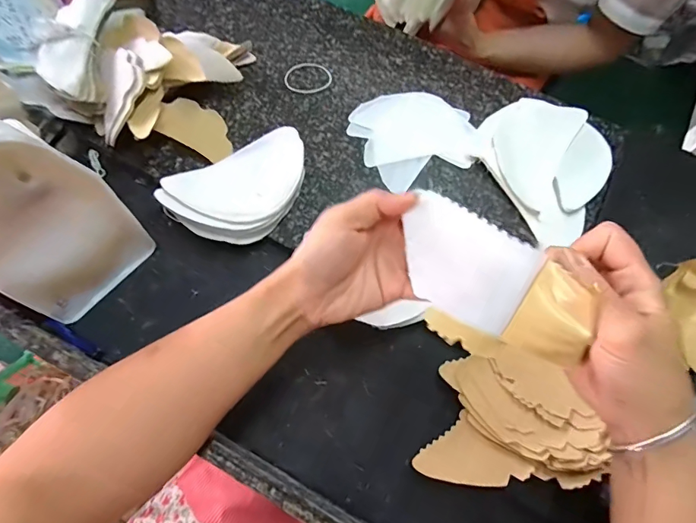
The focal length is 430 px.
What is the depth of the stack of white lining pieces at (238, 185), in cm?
45.6
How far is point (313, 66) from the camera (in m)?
0.539
